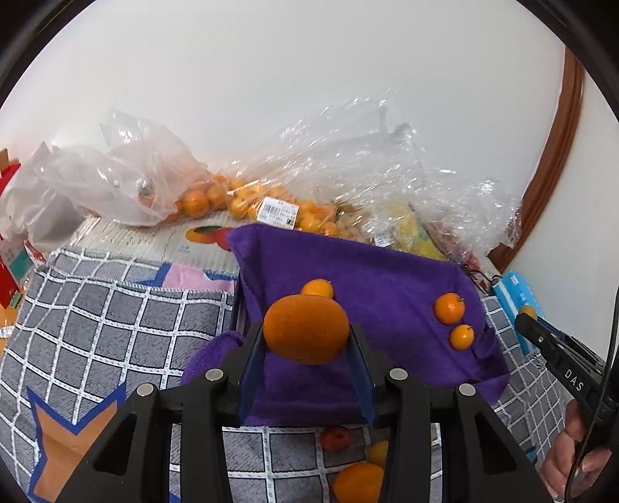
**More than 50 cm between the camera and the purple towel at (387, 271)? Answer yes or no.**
No

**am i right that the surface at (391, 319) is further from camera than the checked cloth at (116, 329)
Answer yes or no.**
Yes

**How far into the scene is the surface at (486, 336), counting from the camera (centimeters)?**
Looks like 24.6 cm.

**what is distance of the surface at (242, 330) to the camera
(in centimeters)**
Estimated at 19.4 cm.

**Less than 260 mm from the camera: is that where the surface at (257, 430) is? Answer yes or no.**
Yes

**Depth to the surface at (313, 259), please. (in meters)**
The surface at (313, 259) sits about 0.291 m away.

